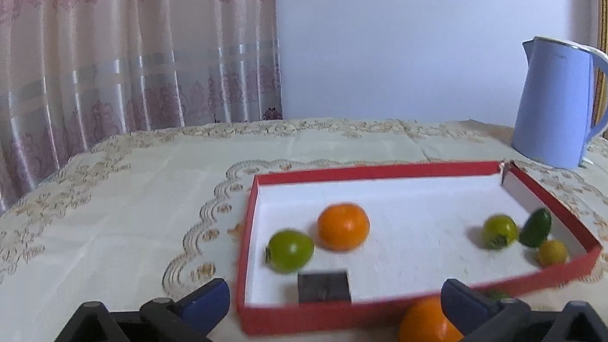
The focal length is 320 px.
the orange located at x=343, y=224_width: 0.043m
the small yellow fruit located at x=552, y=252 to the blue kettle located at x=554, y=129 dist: 0.336m
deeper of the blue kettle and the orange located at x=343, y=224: the blue kettle
